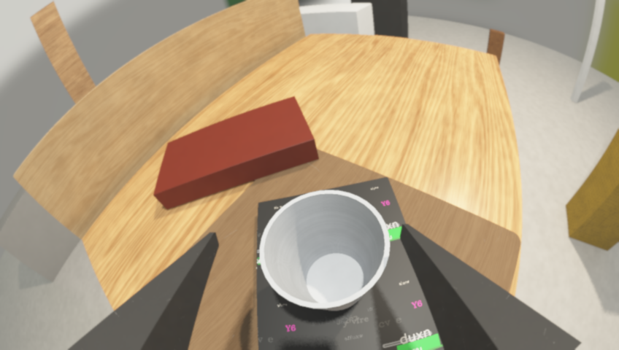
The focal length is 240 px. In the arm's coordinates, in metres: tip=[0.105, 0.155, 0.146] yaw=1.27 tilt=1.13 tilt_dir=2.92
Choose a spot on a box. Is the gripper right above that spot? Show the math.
Box: pixel (235, 152)
Going straight down, the gripper lands at: (330, 287)
Offset right in the image: about -0.117 m
Offset up in the image: about 0.192 m
Image right, in the arm's axes = (cos(yaw), sin(yaw)) = (cos(1.27), sin(1.27)) = (0.296, 0.955)
Image up, in the arm's axes = (-sin(yaw), cos(yaw)) = (-0.955, 0.296)
Move = offset right * image right + offset up * image up = -0.117 * (0.296, 0.955) + 0.192 * (-0.955, 0.296) = (-0.218, -0.055) m
Target = tip + move = (0.105, 0.155) + (-0.218, -0.055) = (-0.113, 0.100) m
Length of the move = sqrt((-0.218)^2 + (-0.055)^2) = 0.225 m
Lined up (within 0.02 m)? 0.225 >= 0.02, so no
